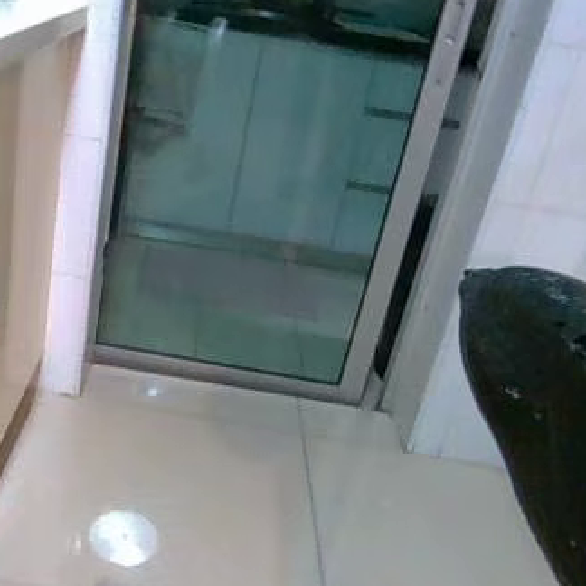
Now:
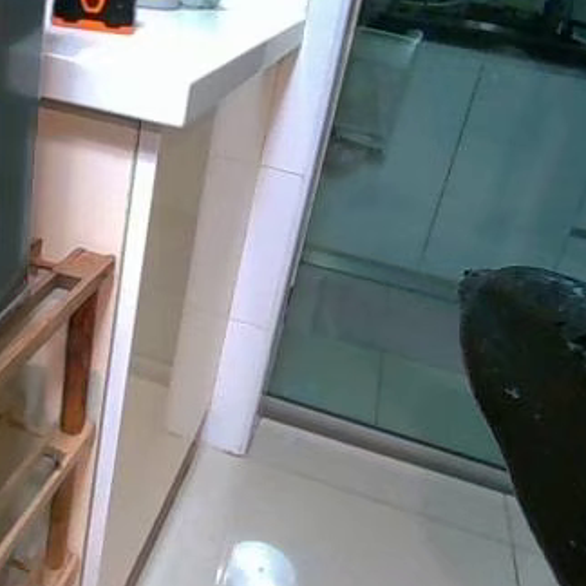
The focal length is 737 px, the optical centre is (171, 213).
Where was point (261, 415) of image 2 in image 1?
[91, 360]
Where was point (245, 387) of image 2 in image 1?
[72, 334]
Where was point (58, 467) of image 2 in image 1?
out of view
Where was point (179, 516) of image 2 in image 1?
[23, 450]
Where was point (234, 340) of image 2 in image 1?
[63, 293]
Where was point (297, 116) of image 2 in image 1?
[99, 90]
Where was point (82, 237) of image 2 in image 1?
out of view
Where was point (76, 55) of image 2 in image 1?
out of view
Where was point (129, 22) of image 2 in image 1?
out of view
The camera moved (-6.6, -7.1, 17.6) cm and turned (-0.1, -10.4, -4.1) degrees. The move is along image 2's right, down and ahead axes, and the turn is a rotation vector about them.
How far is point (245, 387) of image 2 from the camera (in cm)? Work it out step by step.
Same point in image 1: (72, 334)
Lens distortion: small
Corrected for the turn = (72, 334) rotated by (0.1, 10.4, 4.1) degrees = (198, 329)
Parallax in y = 329 − 387 = -58 px
Pixels from centre = 329 − 213 = 116 px
Depth = (focal length × move down − pixels from centre × move ahead) ÷ parallax = (737 × (-7.1) − 116 × 17.6) ÷ (-58) = (-5232.7 − 2041.6) ÷ (-58) = -7274.3 ÷ (-58) = 125.4 cm
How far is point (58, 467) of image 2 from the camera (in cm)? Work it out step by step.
Same point in image 1: out of view, so can't triangulate
Estimated depth ≈ 68.4 cm
